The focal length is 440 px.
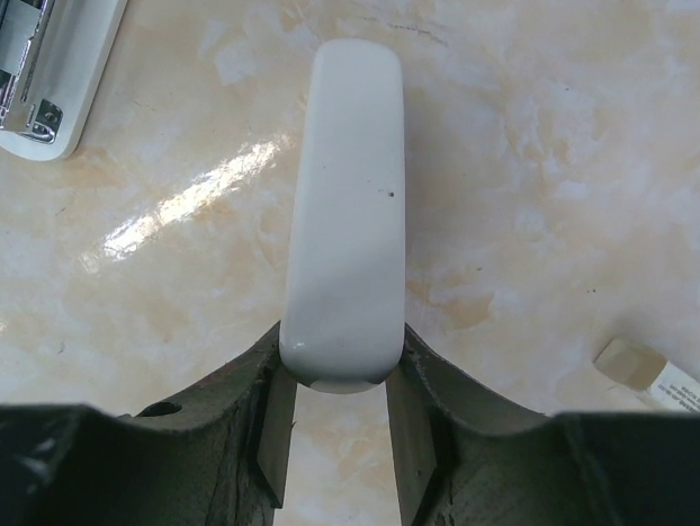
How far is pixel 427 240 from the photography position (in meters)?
0.18

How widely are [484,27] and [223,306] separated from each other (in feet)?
0.49

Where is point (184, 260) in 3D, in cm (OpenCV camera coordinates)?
(-6.6, -0.1, 17.5)

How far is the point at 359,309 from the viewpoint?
0.357 feet

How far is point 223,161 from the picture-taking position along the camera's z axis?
169 mm

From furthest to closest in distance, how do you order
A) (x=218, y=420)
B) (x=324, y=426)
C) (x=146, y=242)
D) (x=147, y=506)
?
(x=324, y=426)
(x=146, y=242)
(x=218, y=420)
(x=147, y=506)

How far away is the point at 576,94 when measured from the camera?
0.566ft

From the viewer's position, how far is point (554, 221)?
0.18 m

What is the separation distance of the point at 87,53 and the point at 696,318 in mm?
267

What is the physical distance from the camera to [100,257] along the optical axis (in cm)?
17.3

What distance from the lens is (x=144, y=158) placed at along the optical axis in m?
0.17

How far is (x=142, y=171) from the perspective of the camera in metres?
0.17

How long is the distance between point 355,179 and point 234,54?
0.08 metres

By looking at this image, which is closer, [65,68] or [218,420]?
[218,420]

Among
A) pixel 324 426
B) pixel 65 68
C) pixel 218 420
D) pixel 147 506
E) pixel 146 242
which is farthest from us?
pixel 324 426

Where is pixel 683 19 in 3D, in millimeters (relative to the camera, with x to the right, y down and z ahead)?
(130, -95, 170)

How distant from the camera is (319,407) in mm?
191

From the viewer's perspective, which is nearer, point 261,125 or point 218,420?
point 218,420

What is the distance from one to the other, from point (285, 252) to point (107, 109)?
0.08 m

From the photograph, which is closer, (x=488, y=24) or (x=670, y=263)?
(x=488, y=24)

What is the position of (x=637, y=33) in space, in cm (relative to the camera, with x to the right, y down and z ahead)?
(11.2, -9.0, 17.0)

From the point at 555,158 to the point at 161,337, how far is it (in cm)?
17.6

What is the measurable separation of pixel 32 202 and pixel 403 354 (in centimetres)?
15.3
